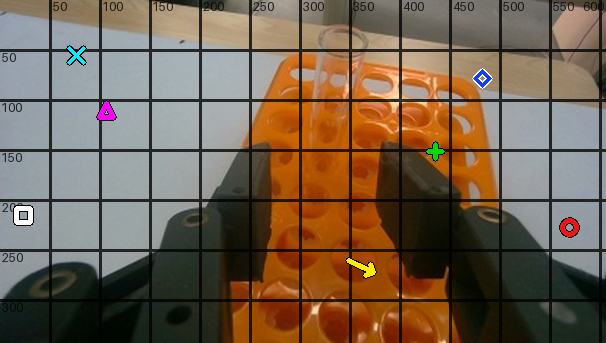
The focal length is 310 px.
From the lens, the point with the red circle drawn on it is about 190 mm away.
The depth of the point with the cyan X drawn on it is 281 mm.
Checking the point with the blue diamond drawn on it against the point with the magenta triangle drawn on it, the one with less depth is the point with the magenta triangle drawn on it.
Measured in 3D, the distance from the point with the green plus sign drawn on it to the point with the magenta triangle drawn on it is 237 mm.
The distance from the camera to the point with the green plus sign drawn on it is 157 mm.
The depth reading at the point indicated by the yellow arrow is 120 mm.
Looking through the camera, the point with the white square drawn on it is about 185 mm away.
